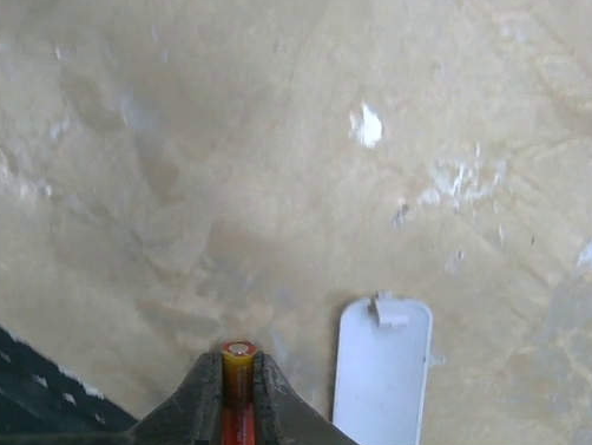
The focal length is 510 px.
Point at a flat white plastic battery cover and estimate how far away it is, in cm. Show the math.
Pixel: (382, 371)
Endpoints: (335, 368), (427, 374)
Apparent span = √((427 - 335)² + (374 - 368)²) = 92 px
Real span ≈ 2.8 cm
Depth = focal length × real span / apparent span = 510 × 2.8 / 92 = 15.5 cm
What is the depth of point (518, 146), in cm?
13.9
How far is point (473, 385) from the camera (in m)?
0.158
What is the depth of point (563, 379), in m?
0.159
